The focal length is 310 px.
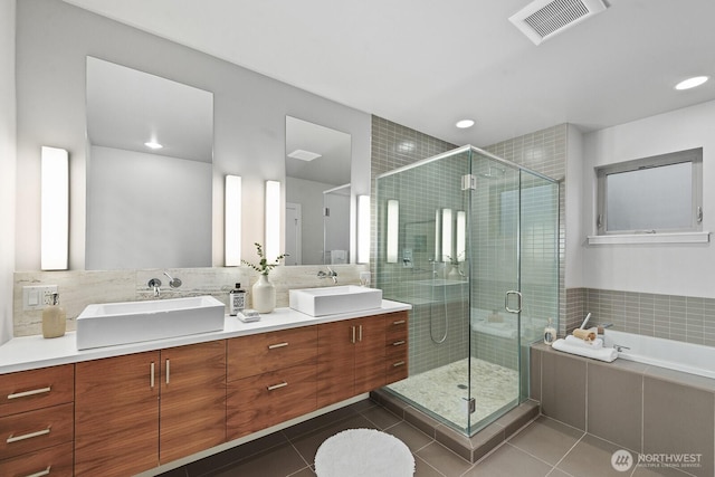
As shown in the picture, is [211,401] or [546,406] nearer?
[211,401]

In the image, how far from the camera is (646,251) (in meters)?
2.79

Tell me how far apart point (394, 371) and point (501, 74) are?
7.44 feet

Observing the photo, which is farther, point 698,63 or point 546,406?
point 546,406

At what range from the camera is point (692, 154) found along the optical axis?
2.64 m

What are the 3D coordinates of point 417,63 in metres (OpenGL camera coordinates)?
(0.40, 1.18, -2.09)

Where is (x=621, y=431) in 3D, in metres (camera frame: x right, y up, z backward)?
(1.82, -1.33, -2.14)

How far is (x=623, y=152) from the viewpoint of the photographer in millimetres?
2924

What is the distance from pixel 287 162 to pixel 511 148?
2.49 metres

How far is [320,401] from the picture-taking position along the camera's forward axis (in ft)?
6.24

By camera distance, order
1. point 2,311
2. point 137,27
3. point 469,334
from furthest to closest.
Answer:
point 469,334 → point 137,27 → point 2,311

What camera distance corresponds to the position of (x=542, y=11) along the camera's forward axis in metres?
1.58

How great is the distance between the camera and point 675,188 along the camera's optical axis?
275 centimetres

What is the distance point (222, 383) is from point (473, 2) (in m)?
2.30

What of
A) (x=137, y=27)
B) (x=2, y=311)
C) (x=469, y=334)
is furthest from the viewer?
(x=469, y=334)

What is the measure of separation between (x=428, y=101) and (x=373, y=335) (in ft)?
6.38

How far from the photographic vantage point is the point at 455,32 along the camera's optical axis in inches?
70.4

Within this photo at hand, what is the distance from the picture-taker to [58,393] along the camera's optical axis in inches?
47.1

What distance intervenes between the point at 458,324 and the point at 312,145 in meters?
1.87

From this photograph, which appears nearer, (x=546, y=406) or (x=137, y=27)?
(x=137, y=27)

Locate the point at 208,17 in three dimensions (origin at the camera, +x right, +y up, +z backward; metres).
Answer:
(-0.83, 1.22, -1.72)

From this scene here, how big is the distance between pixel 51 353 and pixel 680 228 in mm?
4326

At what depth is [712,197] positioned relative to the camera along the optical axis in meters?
2.50
